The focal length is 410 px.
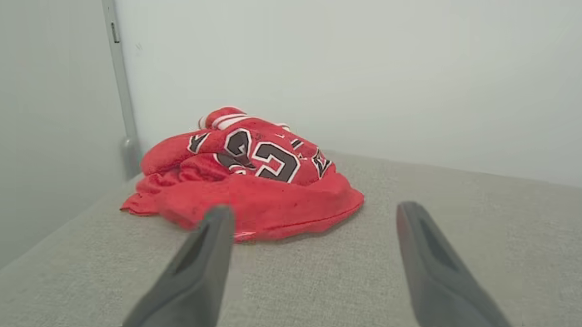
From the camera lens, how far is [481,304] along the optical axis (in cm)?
6.8

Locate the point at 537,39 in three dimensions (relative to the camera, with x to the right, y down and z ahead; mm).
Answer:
(368, -187, 583)

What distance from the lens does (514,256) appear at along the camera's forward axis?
1.066ft

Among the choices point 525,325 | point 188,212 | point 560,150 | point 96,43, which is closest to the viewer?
point 525,325

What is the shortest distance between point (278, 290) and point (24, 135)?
0.548m

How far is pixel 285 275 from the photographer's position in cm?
31.2

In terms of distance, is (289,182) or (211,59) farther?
(211,59)

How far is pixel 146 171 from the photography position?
450 millimetres

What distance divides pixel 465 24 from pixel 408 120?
0.174 metres

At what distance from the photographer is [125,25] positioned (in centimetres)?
80.3

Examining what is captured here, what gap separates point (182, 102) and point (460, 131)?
52.4 centimetres

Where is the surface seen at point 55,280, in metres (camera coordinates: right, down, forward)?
(-0.185, 0.093, 0.332)

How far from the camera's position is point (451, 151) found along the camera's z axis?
2.258ft

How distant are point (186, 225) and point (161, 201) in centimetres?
3.1

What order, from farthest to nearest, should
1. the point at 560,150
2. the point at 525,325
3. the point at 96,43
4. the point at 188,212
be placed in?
the point at 96,43, the point at 560,150, the point at 188,212, the point at 525,325

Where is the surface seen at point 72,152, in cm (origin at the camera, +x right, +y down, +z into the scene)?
(-37.9, -1.8, 74.7)

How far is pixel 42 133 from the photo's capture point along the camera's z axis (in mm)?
682

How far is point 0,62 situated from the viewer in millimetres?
604

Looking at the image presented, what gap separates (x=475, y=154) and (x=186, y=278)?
68.3cm

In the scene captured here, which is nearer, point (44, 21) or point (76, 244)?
point (76, 244)

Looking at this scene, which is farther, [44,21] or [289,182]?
[44,21]

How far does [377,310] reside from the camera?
0.276 m

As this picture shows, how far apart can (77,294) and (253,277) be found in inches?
5.16
